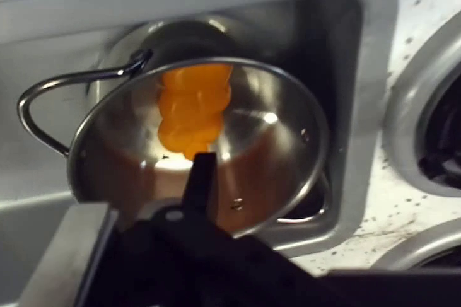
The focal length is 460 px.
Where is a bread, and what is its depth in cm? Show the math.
Position in the image: (195, 109)
Opposite edges: (158, 108), (223, 112)
Apparent size = √((223 - 158)² + (112 - 108)²) = 65 px
Physical size ≈ 3.3 cm
Distance = focal length × physical size / apparent size = 460 × 3.3 / 65 = 23.4 cm
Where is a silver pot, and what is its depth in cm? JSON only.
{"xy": [291, 166], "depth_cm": 25.7}
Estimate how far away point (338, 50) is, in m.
0.206
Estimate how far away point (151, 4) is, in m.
0.166
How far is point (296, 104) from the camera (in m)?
0.235
